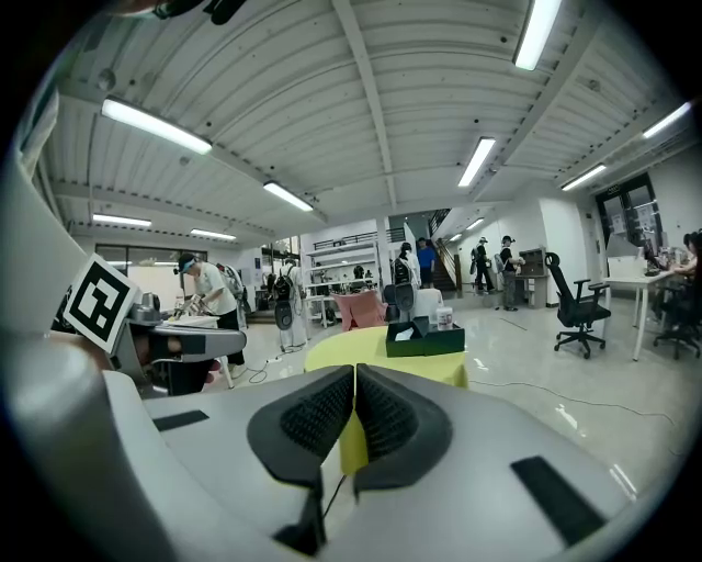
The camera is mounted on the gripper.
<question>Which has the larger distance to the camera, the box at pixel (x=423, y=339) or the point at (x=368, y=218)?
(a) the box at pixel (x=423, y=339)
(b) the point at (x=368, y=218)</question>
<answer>b</answer>
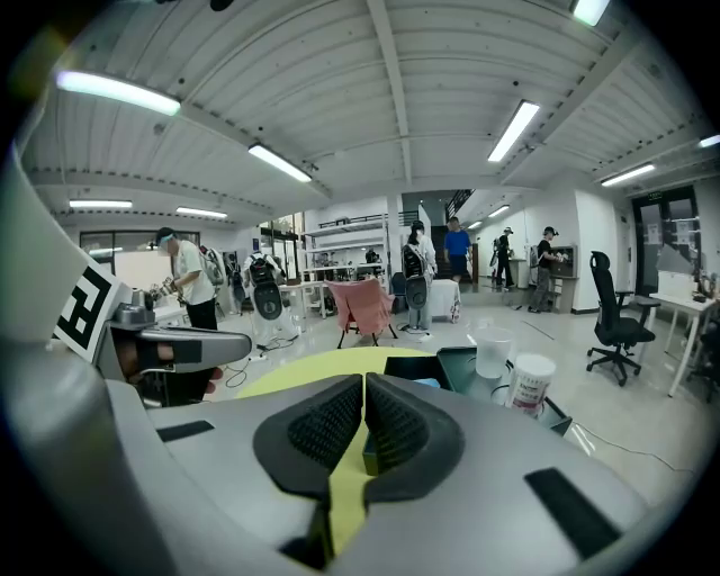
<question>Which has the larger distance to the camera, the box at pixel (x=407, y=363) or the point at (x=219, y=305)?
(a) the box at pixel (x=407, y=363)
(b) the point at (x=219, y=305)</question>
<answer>b</answer>
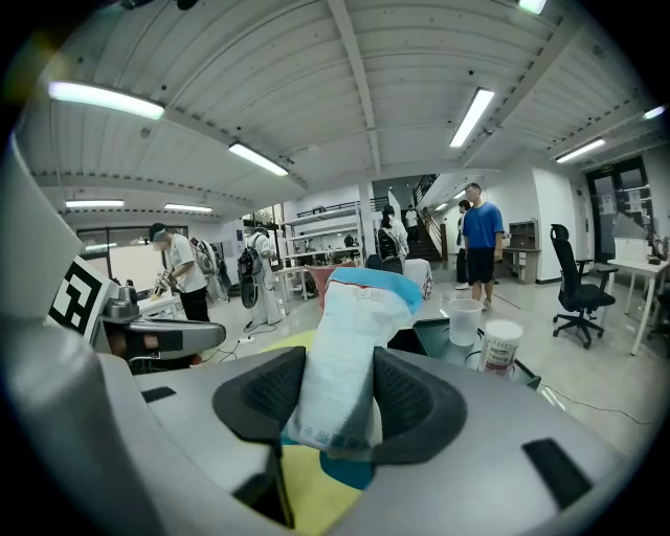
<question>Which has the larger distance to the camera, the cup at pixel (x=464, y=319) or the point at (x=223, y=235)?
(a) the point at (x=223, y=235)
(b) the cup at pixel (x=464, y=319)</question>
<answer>a</answer>
